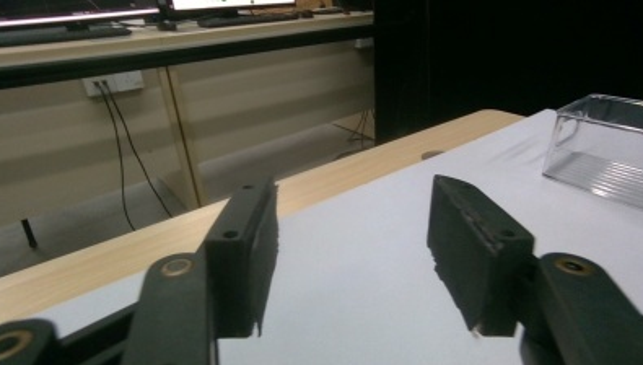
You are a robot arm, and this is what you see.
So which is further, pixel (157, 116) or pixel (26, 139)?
Pixel (157, 116)
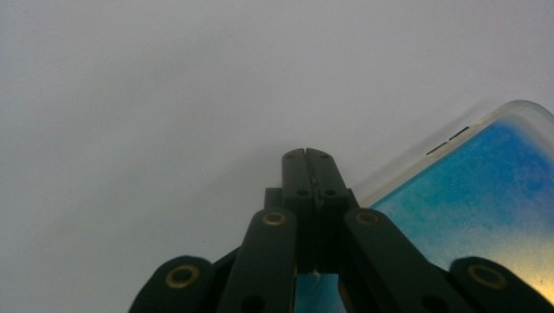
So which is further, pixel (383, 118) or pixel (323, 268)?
Pixel (383, 118)
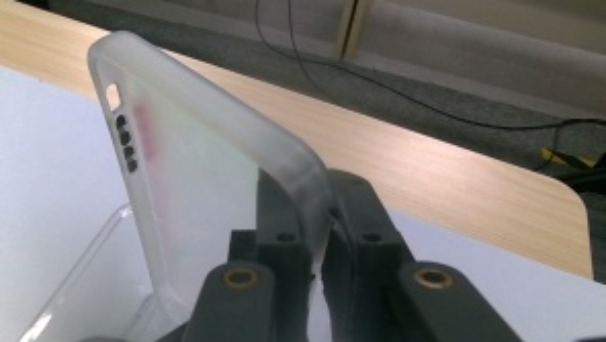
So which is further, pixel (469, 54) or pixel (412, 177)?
Pixel (469, 54)
